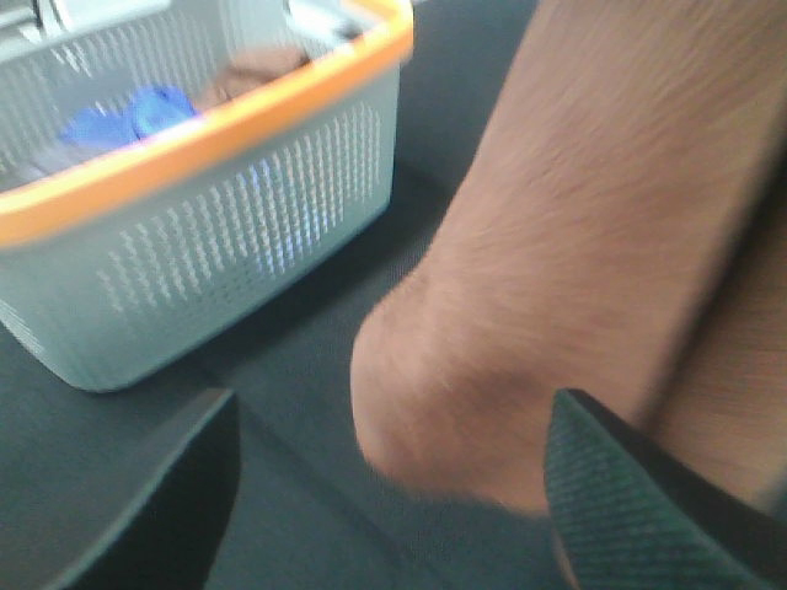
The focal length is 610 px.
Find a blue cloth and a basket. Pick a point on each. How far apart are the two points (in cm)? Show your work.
Blue cloth: at (156, 110), depth ~ 56.1 cm
Basket: at (143, 248), depth ~ 37.9 cm
Offset across the image ~ 14.7 cm
Depth offset = 56.1 - 37.9 = 18.2 cm
Straight-line distance = sqrt(offset across the image**2 + depth offset**2) = sqrt(14.7**2 + 18.2**2) = 23.4 cm
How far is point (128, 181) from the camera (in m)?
0.340
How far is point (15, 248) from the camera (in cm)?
32.4
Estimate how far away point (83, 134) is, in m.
0.549
